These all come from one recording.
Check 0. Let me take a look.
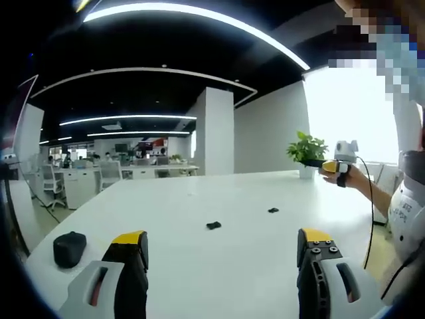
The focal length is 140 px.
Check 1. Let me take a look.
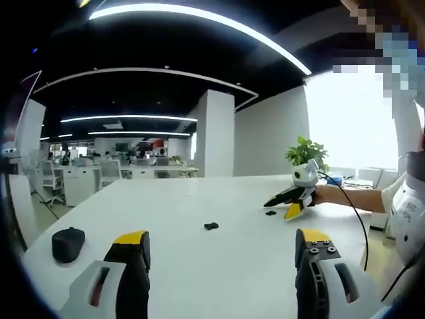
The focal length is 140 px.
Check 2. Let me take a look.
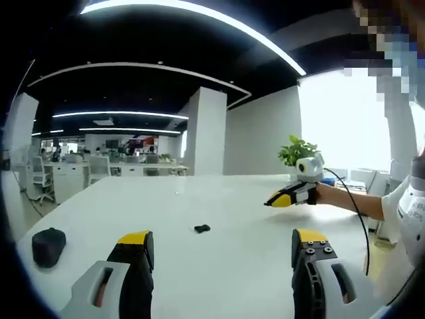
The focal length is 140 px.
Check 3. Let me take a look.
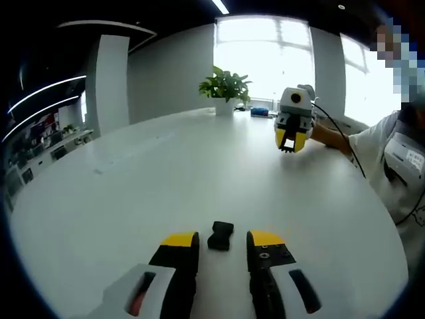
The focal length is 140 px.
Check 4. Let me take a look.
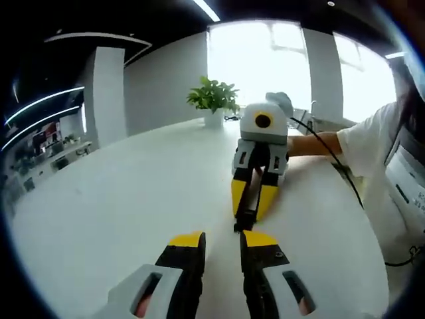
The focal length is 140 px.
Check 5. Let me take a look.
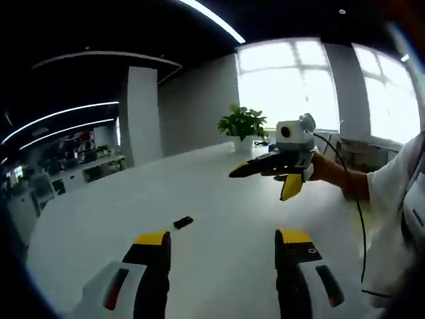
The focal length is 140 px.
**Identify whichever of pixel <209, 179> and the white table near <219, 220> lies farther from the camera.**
Pixel <209, 179>

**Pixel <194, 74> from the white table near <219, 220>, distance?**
130.6 inches

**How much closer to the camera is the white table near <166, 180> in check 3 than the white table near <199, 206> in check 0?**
8.6 inches

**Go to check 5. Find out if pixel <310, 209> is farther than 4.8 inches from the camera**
Yep

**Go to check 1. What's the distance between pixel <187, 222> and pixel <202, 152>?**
114.1 inches

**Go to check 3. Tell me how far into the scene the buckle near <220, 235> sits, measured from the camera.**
4.8 inches

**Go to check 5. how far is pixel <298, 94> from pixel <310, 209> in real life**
88.8 inches

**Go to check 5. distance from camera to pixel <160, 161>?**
40.7 inches

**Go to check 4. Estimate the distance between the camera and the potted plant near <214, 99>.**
34.7 inches

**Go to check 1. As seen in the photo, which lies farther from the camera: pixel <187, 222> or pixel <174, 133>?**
Pixel <174, 133>

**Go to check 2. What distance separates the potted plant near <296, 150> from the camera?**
38.7 inches

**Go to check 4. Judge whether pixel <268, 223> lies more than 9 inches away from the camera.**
Nope

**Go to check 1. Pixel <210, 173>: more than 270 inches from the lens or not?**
Nope

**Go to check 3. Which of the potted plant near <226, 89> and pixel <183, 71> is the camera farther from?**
Pixel <183, 71>

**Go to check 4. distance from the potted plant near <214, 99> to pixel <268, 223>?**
35.4 inches

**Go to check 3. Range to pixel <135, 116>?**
120.0 inches

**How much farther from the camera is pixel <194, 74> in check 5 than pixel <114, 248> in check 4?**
100.5 inches

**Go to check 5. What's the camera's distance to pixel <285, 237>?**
3.4 inches

